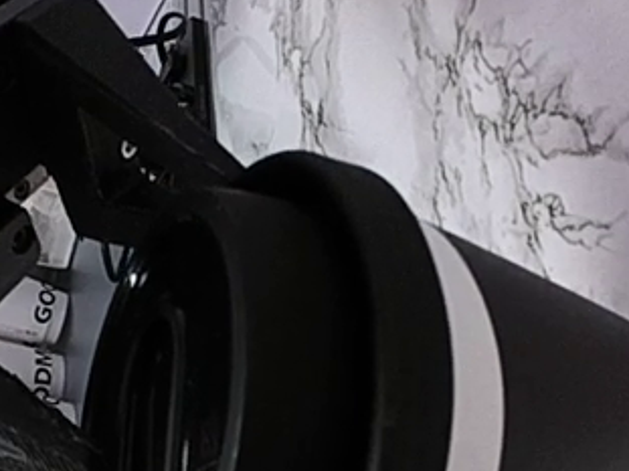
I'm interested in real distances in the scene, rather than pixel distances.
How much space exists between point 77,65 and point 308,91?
0.223 metres

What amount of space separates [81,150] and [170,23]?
460 millimetres

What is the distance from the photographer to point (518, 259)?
21.1cm

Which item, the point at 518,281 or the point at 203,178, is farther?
the point at 203,178

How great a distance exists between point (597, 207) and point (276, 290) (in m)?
0.138

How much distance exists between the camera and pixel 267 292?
0.267 ft

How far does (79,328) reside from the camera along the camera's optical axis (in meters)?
0.668

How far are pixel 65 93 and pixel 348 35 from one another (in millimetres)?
206

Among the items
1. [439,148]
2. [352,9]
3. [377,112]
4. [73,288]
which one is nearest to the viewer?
[439,148]

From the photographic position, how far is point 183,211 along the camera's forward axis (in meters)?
0.101

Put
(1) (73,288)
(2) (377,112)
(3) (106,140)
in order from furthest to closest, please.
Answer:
(1) (73,288) > (2) (377,112) > (3) (106,140)

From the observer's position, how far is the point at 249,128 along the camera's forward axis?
0.407m

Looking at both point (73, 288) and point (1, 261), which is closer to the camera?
point (1, 261)

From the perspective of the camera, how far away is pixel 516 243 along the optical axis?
0.214 metres

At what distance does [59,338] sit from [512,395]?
2.341 feet

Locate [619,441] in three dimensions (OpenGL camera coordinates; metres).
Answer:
(0.052, -0.034, -0.107)

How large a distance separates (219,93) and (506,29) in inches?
10.34

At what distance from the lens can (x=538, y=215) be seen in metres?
0.208

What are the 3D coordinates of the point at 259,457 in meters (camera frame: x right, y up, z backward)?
(-0.006, -0.024, -0.074)

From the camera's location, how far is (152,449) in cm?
10.3

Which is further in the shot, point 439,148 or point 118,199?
point 439,148

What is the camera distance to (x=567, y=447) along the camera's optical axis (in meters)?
0.097

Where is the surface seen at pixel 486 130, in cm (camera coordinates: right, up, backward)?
(5.9, 3.7, -23.5)
